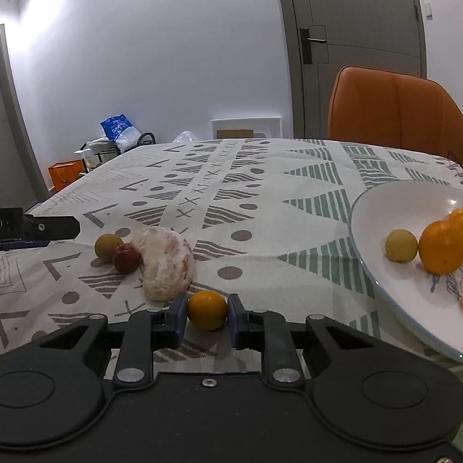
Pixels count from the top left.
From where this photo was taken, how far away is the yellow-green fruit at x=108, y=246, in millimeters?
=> 229 millimeters.
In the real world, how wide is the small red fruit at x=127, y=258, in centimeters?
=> 2.5 centimeters.
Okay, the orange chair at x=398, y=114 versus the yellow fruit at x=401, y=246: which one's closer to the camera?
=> The yellow fruit.
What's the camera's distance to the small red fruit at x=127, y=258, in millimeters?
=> 217 millimeters.
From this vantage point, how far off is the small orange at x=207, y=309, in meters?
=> 0.125 meters.
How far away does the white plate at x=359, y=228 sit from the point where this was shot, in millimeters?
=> 168 millimeters.
